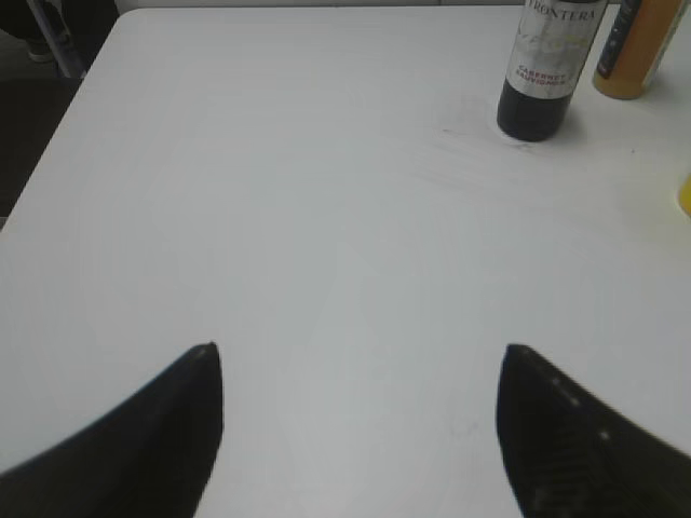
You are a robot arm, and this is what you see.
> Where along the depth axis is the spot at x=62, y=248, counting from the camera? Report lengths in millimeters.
412 mm
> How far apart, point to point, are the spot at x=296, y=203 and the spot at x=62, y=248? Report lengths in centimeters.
18.3 cm
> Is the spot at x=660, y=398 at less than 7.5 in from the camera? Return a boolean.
false
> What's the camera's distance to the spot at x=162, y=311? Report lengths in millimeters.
375 mm
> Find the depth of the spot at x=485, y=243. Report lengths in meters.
0.406 m
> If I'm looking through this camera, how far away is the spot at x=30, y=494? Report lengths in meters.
0.065 m
